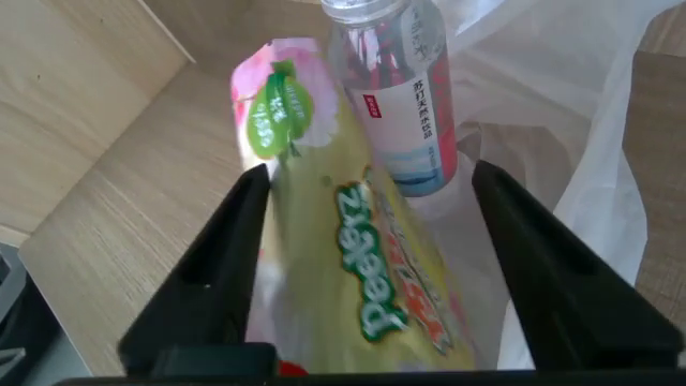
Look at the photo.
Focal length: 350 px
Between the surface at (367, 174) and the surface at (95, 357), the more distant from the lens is the surface at (95, 357).
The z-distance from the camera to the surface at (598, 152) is 149 mm.
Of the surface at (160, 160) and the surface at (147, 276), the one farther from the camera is the surface at (160, 160).
